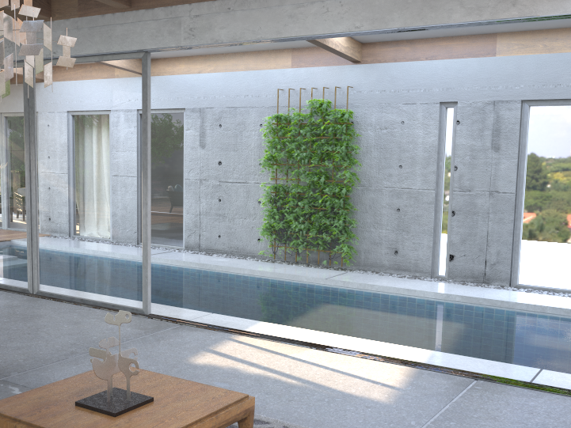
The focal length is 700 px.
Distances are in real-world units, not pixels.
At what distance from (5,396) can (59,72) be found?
4.22m

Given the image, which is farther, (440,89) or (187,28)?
(440,89)

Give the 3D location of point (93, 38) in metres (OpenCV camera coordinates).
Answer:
(-2.00, -1.83, 7.35)

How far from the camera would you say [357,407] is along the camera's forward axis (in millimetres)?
4810

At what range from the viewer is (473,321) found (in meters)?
7.76

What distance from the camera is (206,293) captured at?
351 inches

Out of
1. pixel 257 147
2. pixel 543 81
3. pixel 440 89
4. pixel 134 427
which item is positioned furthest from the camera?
pixel 257 147

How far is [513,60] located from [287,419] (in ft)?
21.5

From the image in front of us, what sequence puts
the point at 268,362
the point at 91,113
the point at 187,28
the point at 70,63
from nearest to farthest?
the point at 70,63 → the point at 268,362 → the point at 187,28 → the point at 91,113

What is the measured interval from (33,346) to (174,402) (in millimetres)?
2800

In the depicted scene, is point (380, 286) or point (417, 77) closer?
point (380, 286)

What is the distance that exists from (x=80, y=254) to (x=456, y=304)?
14.9ft

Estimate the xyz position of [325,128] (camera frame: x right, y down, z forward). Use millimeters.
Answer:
(593, -1281, 10634)

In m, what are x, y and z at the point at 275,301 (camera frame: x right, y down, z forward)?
(-0.12, 1.07, 8.60)

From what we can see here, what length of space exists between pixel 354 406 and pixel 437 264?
552cm

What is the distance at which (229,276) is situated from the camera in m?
10.3

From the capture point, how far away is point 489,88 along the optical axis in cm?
952

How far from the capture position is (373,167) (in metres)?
10.4

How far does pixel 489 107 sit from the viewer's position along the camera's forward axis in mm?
9526

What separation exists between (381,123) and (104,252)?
15.3ft

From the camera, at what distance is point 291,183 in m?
11.2

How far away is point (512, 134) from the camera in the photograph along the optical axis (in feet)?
30.8

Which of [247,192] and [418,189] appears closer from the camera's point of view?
[418,189]
